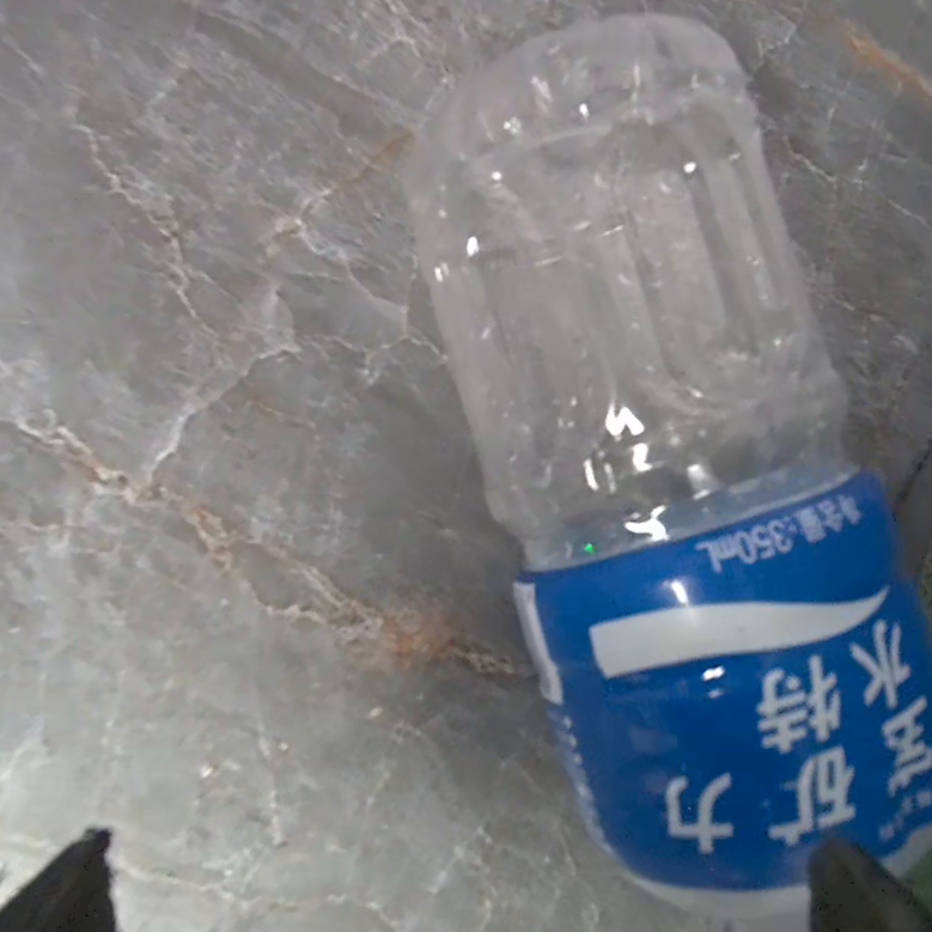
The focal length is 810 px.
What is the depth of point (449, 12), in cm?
18.2
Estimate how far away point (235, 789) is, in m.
0.159
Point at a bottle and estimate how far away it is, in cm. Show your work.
Pixel: (723, 621)
Edges: (522, 626), (889, 516)
Apparent size = √((889 − 522)² + (626 − 516)²) = 383 px
True size ≈ 5.8 cm
Distance from the camera = focal length × true size ÷ apparent size = 810 × 5.8 ÷ 383 = 12.3 cm
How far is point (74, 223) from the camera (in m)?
0.167
